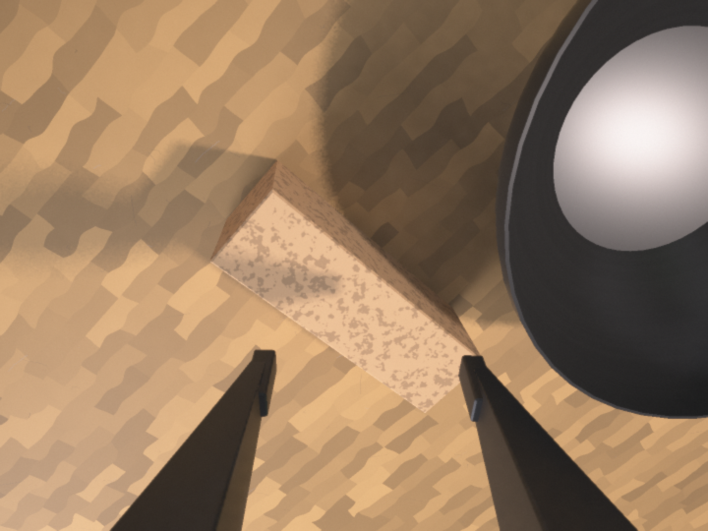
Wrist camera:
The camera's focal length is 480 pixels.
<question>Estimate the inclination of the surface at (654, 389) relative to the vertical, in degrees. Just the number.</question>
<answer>17</answer>
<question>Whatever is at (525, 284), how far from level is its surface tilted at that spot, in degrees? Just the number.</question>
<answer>55</answer>
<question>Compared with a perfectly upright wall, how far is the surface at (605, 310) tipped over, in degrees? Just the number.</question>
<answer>44</answer>
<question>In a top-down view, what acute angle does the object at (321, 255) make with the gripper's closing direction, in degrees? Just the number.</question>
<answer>41</answer>
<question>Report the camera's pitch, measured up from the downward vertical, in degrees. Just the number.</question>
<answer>25</answer>
